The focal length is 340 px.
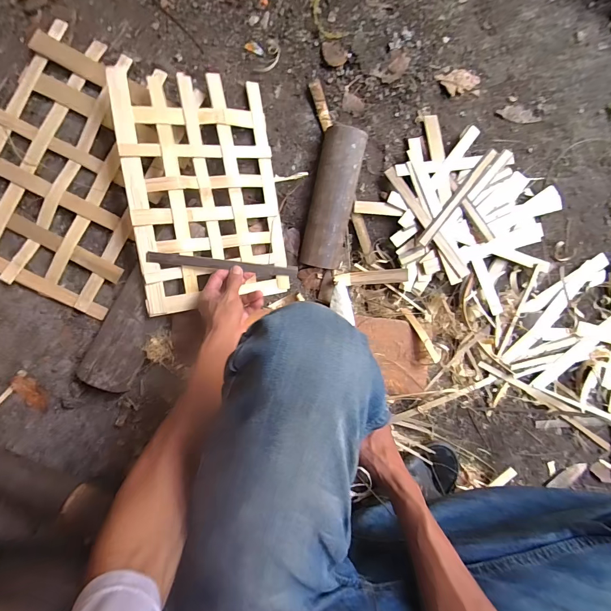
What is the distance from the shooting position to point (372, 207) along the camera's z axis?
0.591 meters

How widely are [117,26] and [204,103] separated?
0.597 ft

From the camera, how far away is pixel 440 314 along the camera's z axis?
59.8 centimetres

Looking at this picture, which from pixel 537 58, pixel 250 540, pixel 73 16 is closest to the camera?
pixel 250 540

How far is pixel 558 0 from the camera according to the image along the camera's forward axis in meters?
0.604

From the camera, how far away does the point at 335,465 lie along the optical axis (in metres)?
0.260

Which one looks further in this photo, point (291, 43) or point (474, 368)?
point (474, 368)

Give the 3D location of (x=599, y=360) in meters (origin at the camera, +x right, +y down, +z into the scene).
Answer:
(0.565, 0.105, 0.653)

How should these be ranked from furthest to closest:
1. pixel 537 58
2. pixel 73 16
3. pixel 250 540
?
pixel 537 58
pixel 73 16
pixel 250 540

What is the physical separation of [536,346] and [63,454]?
84.2 cm

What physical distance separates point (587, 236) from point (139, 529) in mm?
841

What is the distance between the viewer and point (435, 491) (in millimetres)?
604

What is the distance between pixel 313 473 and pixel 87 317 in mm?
469

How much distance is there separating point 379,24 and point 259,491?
71.2 centimetres

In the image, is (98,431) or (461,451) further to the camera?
(461,451)

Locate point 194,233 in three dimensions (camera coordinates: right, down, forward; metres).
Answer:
(-0.174, -0.112, 0.531)

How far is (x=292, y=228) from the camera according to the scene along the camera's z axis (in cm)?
61.3

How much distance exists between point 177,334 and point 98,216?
0.720ft

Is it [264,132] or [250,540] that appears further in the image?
[264,132]

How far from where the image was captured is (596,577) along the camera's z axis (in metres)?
0.348

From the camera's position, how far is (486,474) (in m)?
0.639

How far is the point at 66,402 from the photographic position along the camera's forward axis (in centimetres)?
53.7

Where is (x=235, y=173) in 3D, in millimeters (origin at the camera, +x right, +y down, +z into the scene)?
(-113, -211, 544)
